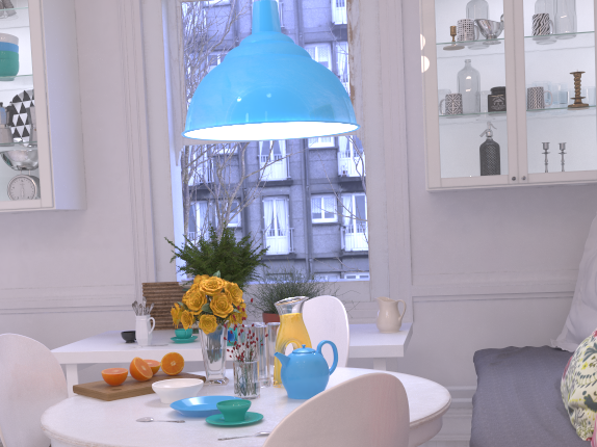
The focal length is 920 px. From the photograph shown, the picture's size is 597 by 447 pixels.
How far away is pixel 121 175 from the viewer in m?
4.87

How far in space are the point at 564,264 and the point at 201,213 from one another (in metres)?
4.35

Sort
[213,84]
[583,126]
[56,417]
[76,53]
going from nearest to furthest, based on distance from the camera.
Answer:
1. [56,417]
2. [213,84]
3. [583,126]
4. [76,53]

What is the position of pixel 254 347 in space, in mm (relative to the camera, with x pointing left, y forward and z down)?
(137, 2832, 384)

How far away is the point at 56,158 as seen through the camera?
457 centimetres

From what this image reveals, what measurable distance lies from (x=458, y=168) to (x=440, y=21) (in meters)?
0.66

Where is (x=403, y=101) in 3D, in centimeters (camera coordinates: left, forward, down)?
(-52, 460, -60)

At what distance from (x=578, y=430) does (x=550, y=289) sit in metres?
2.02

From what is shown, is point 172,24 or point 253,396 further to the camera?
point 172,24

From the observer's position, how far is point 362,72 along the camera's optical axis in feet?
15.4

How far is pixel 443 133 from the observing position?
165 inches

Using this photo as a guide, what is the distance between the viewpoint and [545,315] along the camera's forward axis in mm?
4512

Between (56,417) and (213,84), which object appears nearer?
(56,417)

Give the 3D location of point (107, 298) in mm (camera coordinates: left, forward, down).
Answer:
(1011, 4872, 400)

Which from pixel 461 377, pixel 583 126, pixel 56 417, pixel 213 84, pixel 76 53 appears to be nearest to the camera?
pixel 56 417

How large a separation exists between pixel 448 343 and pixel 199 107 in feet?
7.49

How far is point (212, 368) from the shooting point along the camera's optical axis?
2.83 metres

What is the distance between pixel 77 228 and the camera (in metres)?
4.92

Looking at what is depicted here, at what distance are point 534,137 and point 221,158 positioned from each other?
4.44 meters

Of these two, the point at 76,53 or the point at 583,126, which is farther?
the point at 76,53

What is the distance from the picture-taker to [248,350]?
263 cm

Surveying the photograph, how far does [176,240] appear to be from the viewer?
489cm

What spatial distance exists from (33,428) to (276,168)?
5.60 m
